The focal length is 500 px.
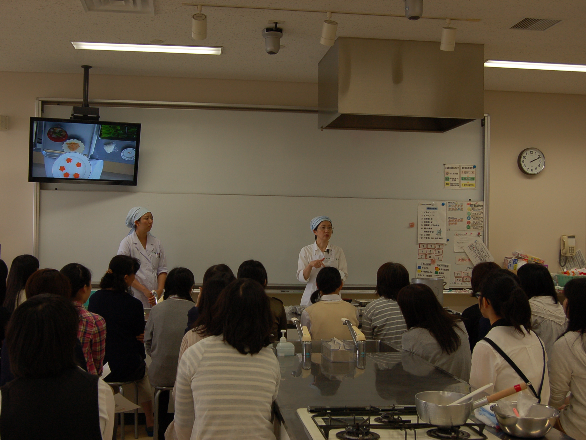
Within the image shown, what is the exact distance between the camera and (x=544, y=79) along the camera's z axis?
4718 millimetres

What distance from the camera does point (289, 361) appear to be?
2299mm

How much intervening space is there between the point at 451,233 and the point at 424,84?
1.90 metres

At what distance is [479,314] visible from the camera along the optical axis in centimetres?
300

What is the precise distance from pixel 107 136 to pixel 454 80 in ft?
9.54

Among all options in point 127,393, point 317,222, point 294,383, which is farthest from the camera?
point 317,222

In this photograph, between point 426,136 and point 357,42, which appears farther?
point 426,136

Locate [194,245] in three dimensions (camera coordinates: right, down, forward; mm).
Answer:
(-937, 240, 4703)

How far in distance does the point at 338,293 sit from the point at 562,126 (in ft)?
12.1

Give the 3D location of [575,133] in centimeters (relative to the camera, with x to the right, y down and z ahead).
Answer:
(299, -91, 532)

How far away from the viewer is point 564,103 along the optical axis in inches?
208

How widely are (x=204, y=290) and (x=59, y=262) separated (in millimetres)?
2903

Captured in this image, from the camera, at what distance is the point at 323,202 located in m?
4.86

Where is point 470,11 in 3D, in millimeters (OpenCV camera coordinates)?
(1155, -1358, 3257)

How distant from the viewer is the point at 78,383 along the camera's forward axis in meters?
1.34

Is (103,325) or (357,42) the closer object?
(103,325)

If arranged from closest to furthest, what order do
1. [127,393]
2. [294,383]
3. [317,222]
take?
[294,383] < [127,393] < [317,222]

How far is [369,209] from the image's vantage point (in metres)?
4.92

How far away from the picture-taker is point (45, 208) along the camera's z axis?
14.9ft

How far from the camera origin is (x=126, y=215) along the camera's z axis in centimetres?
463

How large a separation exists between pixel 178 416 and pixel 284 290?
2.99m

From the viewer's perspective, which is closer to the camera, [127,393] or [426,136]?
[127,393]

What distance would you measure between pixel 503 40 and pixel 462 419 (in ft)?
10.5
